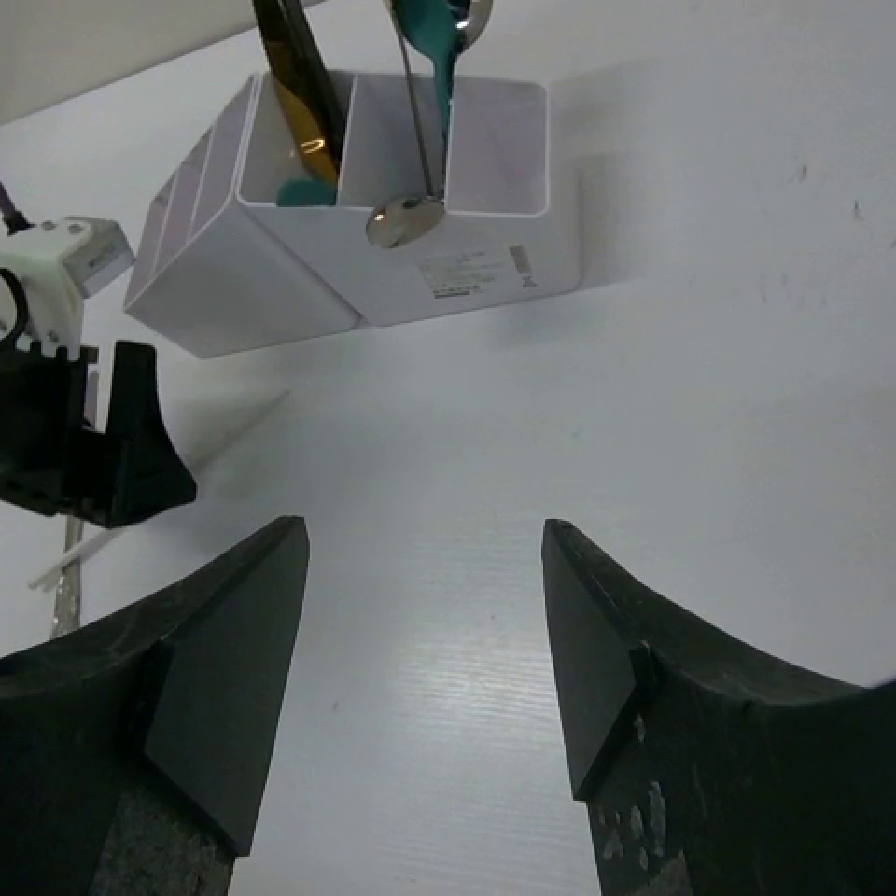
[request] my fingertips and the teal spoon at 430,42, less than 50 centimetres apart?
[reply] Yes.
